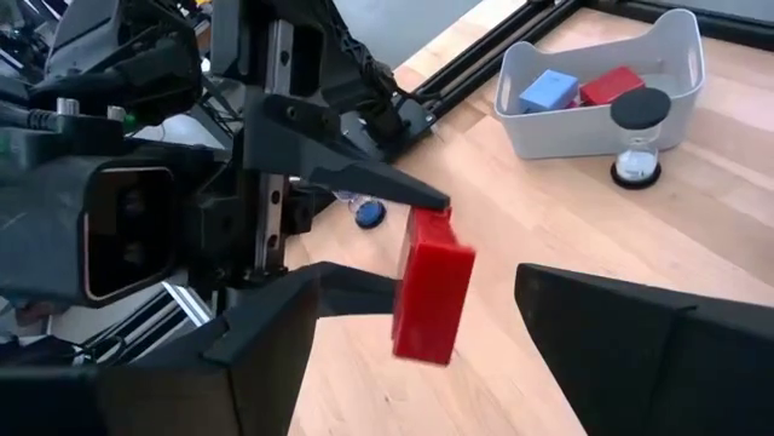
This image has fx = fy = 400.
Suppose the camera faces due south. Is the red block near (437, 260) on the west or east side of the hourglass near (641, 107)? -> east
If someone said the red block near (437, 260) is to the right of the hourglass in this photo, would they be right? -> no
If the lens is focused on the hourglass, should I tell the photographer to turn the focus farther or nearer to sharpen the red block near (437, 260)? -> nearer
